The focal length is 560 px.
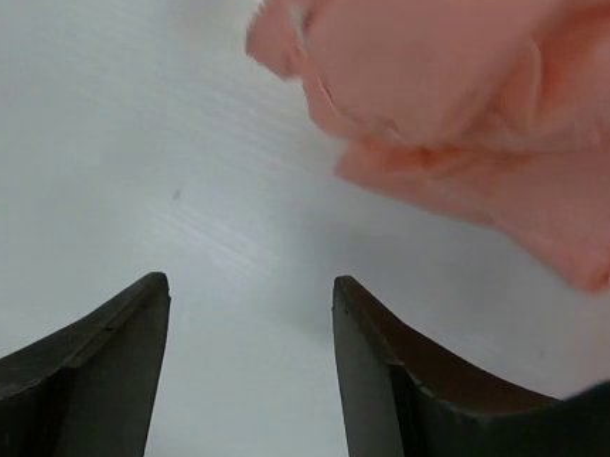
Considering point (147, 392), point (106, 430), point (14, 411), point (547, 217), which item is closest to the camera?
point (14, 411)

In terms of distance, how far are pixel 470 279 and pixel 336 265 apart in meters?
0.06

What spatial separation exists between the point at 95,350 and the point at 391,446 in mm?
50

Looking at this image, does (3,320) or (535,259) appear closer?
(535,259)

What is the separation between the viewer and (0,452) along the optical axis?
0.06 m

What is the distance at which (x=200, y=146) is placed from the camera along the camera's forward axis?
257mm

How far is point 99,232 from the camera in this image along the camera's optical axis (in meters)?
0.28

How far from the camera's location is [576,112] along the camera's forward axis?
16.1 cm

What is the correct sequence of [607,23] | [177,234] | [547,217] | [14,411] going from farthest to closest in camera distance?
[177,234], [547,217], [607,23], [14,411]

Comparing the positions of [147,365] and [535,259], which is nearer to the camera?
[147,365]

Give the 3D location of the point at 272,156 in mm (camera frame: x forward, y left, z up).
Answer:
(253, 15, 33)

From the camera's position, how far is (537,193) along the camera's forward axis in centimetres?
21.9

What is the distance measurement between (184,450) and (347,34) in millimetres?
245

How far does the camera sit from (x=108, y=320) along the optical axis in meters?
0.11

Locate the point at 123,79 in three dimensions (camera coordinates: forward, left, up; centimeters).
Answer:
(25.3, 8.5, 6.9)

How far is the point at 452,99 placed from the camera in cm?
16.6

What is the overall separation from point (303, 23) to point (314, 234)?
10.6cm

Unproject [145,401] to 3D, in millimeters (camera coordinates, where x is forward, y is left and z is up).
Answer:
(124, 36, -39)

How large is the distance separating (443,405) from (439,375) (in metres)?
0.02

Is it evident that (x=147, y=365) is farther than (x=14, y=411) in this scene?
Yes

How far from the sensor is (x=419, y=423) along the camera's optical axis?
6.7 centimetres

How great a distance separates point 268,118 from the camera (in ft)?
0.81

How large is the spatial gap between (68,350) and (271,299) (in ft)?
0.61
